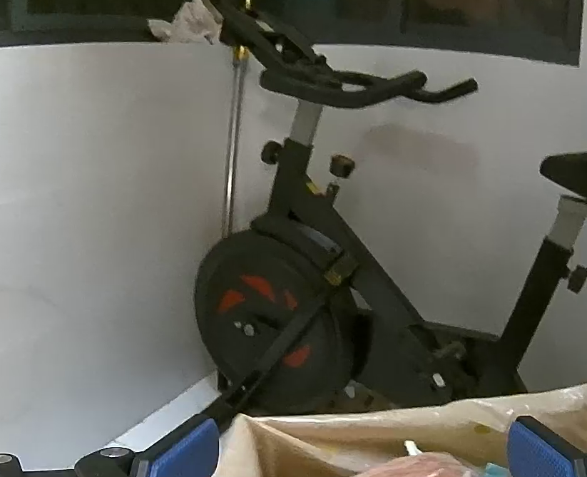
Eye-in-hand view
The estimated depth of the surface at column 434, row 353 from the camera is forty-one inches.
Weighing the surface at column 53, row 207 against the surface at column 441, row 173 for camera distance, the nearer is the surface at column 53, row 207.
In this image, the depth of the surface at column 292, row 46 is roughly forty-five inches.
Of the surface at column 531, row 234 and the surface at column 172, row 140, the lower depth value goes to the surface at column 531, row 234.
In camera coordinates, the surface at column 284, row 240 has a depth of forty-six inches.
